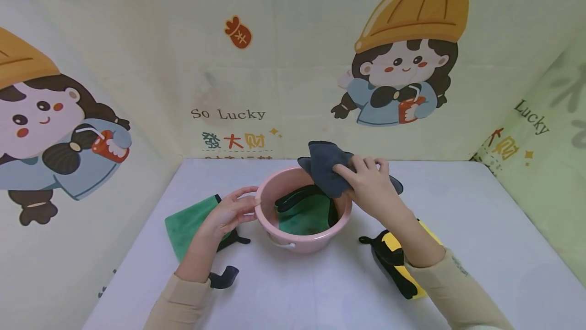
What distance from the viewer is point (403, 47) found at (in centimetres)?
44.3

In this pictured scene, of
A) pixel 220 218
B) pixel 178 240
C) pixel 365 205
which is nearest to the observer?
pixel 365 205

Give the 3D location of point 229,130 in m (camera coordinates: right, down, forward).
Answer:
(-0.195, -0.114, 0.638)

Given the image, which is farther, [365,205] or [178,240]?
[178,240]

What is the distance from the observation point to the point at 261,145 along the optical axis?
683 mm

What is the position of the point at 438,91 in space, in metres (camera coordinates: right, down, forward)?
(0.359, -0.201, 0.526)

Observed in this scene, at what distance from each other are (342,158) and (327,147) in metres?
0.04

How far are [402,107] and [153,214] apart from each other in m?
0.75

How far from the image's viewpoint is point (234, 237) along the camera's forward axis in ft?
1.74

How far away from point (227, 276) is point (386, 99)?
0.57 m

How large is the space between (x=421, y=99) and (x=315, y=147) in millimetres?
371

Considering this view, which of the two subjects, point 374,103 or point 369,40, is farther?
point 374,103

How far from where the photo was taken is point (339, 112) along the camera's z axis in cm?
58.2

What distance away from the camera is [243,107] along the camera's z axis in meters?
0.57

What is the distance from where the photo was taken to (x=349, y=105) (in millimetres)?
561

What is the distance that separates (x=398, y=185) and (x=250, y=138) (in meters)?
0.45

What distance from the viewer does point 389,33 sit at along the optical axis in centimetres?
43.0

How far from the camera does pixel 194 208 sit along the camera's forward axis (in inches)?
22.24

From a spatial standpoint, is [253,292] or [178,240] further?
[178,240]

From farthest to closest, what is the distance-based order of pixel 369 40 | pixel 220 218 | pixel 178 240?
pixel 178 240 → pixel 369 40 → pixel 220 218

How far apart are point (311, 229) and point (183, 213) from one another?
338 mm

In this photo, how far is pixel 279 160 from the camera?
28.65 inches

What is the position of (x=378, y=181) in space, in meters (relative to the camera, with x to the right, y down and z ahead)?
(0.132, 0.029, 0.330)
